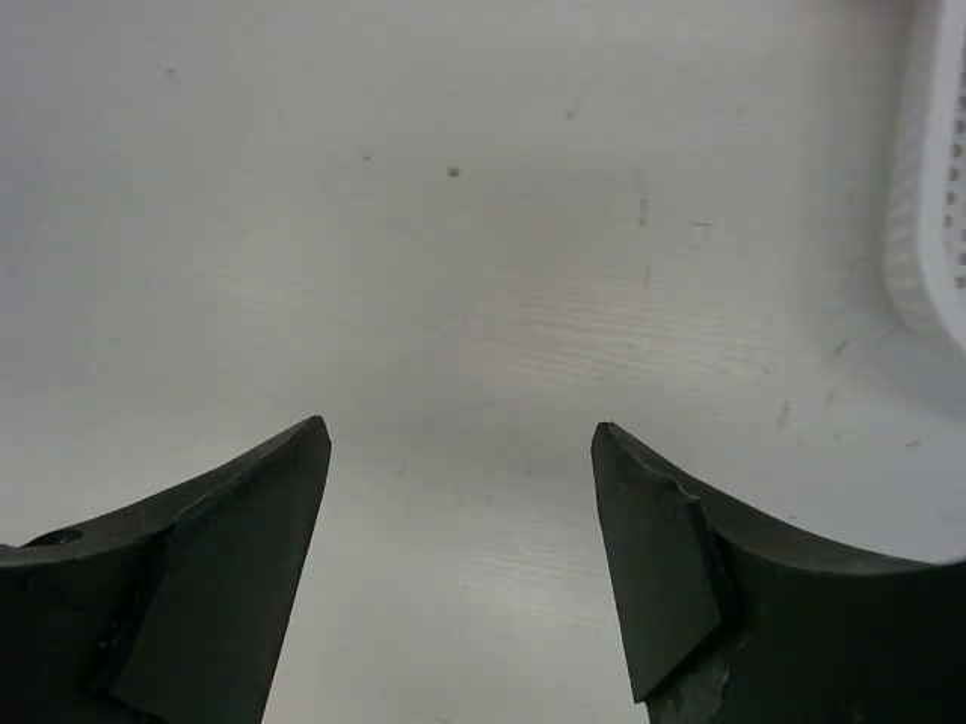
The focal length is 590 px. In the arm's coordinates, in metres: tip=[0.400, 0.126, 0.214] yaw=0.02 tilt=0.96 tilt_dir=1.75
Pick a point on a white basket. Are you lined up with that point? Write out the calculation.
White basket: at (924, 263)
Where the gripper would land if lowered straight down: (547, 419)
Gap right in the picture ~ 0.156 m
Gap up in the picture ~ 0.065 m
Picture right, in the arm's axes = (cos(yaw), sin(yaw)) = (cos(0.02), sin(0.02)) = (1.000, 0.020)
Picture up, in the arm's axes = (-sin(yaw), cos(yaw)) = (-0.020, 1.000)
Move = gap right * picture right + gap up * picture up = 0.156 * (1.000, 0.020) + 0.065 * (-0.020, 1.000) = (0.155, 0.068) m
Goal = tip + move = (0.400, 0.126) + (0.155, 0.068) = (0.555, 0.194) m
Length of the move = sqrt(0.155**2 + 0.068**2) = 0.169 m
Lined up (within 0.02 m)? 0.169 >= 0.02, so no
